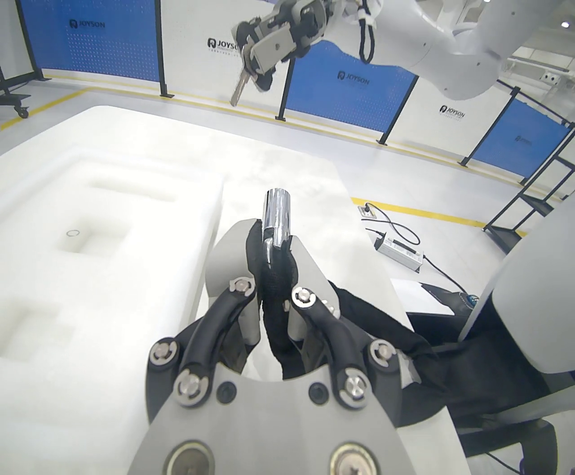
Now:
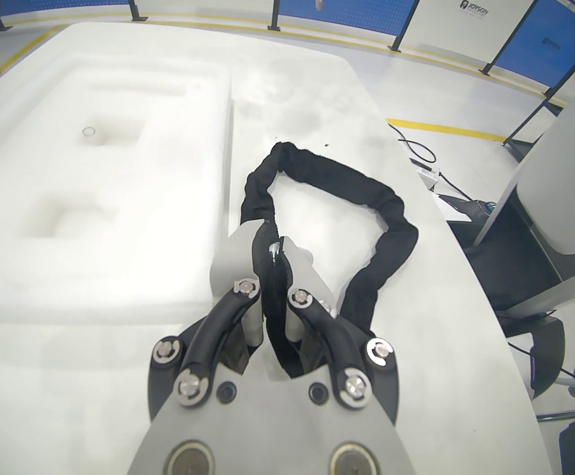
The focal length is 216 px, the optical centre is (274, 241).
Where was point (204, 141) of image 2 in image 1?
[179, 255]
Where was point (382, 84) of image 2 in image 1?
[370, 171]
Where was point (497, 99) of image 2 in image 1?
[476, 188]
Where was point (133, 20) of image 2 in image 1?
[161, 96]
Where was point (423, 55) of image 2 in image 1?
[407, 148]
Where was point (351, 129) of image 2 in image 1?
[329, 234]
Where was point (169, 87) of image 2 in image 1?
[162, 192]
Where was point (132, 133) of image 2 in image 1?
[114, 238]
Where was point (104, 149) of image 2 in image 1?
[80, 256]
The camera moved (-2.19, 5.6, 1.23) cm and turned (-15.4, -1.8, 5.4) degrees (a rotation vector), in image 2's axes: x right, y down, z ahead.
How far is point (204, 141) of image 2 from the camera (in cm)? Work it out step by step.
Same point in image 1: (179, 255)
Lens distortion: small
Corrected for the turn = (179, 255) rotated by (15.4, 1.8, -5.4) degrees = (185, 205)
Parallax in y = 205 - 141 = 64 px
Pixels from centre = 205 - 241 = -36 px
Depth = (focal length * move down - pixels from centre * move ahead) / parallax = (216 * 5.6 - (-36) * 1.23) / 64 = (1209.6 - (-44.28)) / 64 = 1253.88 / 64 = 19.6 cm
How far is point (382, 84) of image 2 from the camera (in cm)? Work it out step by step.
Same point in image 1: (370, 171)
Lens distortion: too large to triangulate
Depth by eye ≈ 182.3 cm
